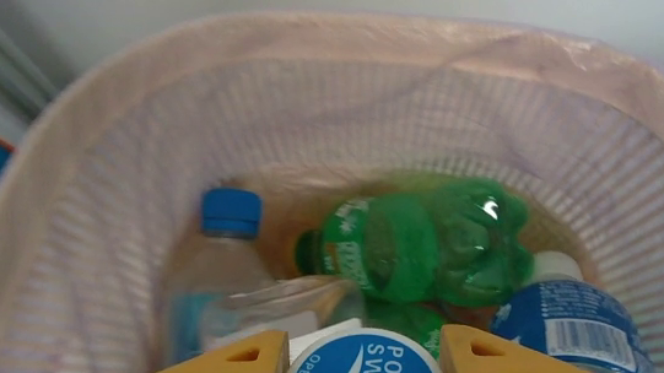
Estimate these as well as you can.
Would nudging the blue cap at 231,210 leftward in the camera's view give it more room from the bottle at 443,244?
(A) yes
(B) no
A
If this photo were rotated 90 degrees counterclockwise, would the bottle at 443,244 end up below or above the blue cap at 231,210?
(A) above
(B) below
A
Which of the bottle at 443,244 or the blue cap at 231,210 would leave less free room in a box after being packed?
(A) the blue cap
(B) the bottle
B
If a lid made to fit the blue cap at 231,210 were put over the bottle at 443,244, would it be too small?
(A) no
(B) yes
B
